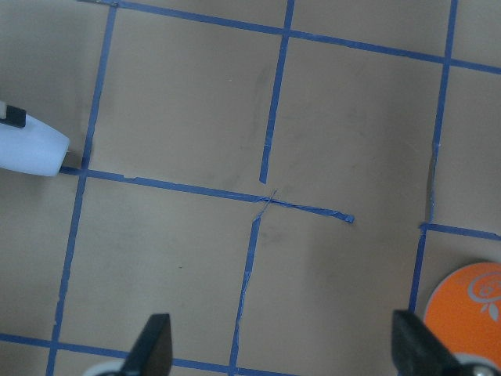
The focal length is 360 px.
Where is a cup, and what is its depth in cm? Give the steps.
Location: (32, 149)
Endpoints: (28, 172), (37, 120)
Apparent span = √((37 - 28)² + (172 - 120)²) = 53 px
Real span ≈ 6.6 cm
Depth = focal length × real span / apparent span = 360 × 6.6 / 53 = 44.8 cm
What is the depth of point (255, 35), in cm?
51.9
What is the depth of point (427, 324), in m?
0.51
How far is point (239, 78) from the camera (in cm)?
51.8
